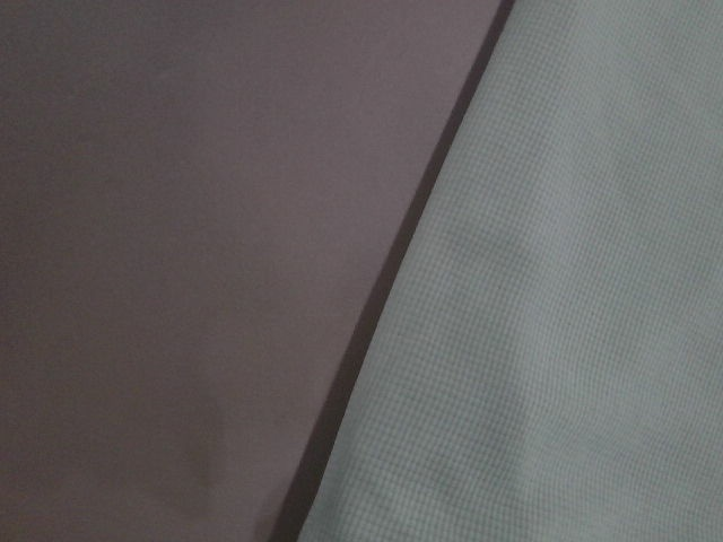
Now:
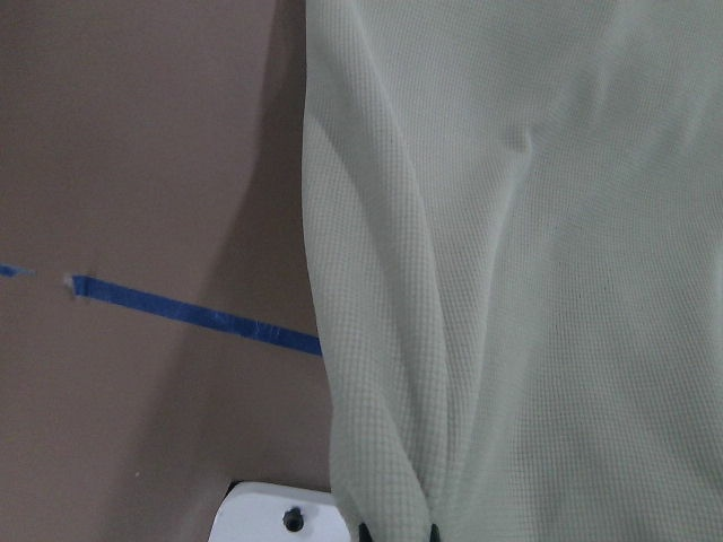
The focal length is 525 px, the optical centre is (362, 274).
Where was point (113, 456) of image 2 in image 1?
out of view
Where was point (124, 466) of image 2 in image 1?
out of view
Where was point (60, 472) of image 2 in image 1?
out of view
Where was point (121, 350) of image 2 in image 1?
out of view
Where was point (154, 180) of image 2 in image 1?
out of view
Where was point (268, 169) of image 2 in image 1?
out of view
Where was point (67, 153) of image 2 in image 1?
out of view
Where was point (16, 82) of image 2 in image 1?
out of view
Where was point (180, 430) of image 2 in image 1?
out of view
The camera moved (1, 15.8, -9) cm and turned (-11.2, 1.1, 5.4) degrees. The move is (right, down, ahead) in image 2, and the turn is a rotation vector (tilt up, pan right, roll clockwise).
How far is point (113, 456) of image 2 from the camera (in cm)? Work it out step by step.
Same point in image 1: out of view, so can't triangulate
Depth by eye ~ 27.0 cm
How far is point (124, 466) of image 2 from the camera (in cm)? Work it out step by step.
Same point in image 1: out of view, so can't triangulate
Depth by eye ~ 27.1 cm
